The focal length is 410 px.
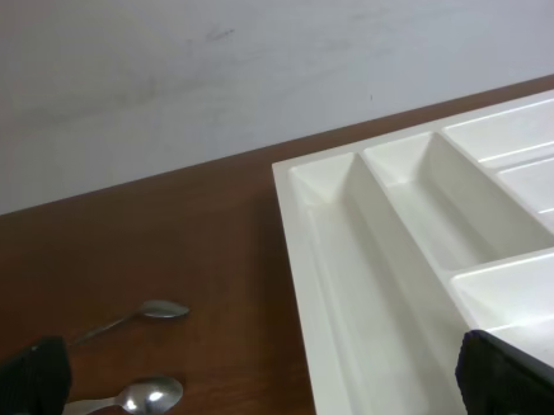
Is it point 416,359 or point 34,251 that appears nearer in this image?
point 416,359

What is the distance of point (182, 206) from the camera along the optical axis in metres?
0.514

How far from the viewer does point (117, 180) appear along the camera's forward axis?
61.6 centimetres

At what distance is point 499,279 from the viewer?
0.260 metres

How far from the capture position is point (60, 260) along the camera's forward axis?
1.562ft

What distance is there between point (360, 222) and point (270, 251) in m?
0.095

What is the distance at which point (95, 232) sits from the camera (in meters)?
0.511

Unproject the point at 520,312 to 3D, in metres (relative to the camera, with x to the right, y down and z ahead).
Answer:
(0.160, 0.069, 0.272)

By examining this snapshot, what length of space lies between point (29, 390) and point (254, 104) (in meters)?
0.532

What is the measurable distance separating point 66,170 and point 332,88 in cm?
40.5

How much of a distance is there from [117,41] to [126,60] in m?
0.025

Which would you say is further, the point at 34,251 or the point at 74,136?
the point at 74,136

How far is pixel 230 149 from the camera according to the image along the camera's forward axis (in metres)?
0.608

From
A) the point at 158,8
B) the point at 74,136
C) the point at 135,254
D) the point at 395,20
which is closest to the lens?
the point at 135,254

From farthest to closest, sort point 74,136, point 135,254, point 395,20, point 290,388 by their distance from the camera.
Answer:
point 74,136 → point 395,20 → point 135,254 → point 290,388

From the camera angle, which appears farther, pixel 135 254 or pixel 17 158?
pixel 17 158

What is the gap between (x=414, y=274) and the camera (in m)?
0.300

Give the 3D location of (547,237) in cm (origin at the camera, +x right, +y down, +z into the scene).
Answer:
(17.9, 2.0, 27.6)

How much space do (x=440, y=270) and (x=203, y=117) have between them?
1.348 feet

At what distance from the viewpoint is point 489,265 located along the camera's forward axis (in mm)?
259

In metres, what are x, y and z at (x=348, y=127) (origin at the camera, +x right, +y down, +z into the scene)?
(0.104, -0.116, 0.603)

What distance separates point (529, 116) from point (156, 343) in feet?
1.383

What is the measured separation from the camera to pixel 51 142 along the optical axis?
0.579 metres
